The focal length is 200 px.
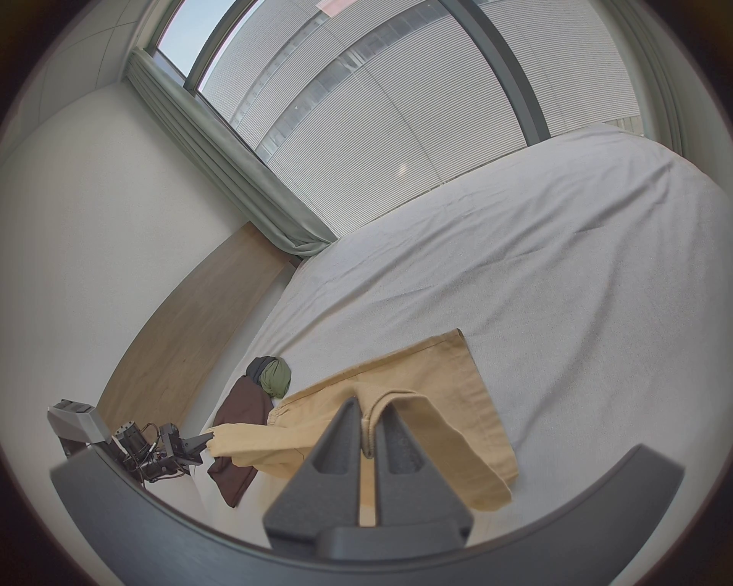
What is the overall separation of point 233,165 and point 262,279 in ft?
2.395

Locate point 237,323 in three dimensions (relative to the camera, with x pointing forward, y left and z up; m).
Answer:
(0.954, 0.699, -0.163)

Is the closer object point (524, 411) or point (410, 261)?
point (524, 411)

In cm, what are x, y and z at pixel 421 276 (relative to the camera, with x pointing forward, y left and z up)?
(46.9, -13.6, 4.0)

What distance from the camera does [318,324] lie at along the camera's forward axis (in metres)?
0.625

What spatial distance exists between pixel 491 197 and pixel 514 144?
1.973 feet

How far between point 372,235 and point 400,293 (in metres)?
0.515

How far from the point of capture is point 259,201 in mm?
1061

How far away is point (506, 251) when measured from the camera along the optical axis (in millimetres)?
346

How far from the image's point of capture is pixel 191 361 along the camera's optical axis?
2.356 ft

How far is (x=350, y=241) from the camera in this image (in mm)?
1041

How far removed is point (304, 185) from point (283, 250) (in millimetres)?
442

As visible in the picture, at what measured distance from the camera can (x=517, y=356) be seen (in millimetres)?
219

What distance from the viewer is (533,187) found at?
41.0cm

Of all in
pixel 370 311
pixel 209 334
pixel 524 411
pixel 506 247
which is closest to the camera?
pixel 524 411

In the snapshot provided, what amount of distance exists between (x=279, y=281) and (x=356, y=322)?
0.972 m

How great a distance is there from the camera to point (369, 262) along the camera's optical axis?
0.712 metres

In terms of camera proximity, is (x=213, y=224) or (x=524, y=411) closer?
(x=524, y=411)

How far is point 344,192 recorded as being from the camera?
1106 mm

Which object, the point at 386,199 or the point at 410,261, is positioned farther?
the point at 386,199

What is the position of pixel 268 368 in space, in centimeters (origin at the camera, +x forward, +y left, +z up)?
(55.2, 30.2, -23.2)

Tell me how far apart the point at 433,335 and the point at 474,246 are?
0.244m

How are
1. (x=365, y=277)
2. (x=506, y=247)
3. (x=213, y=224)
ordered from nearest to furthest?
1. (x=506, y=247)
2. (x=365, y=277)
3. (x=213, y=224)
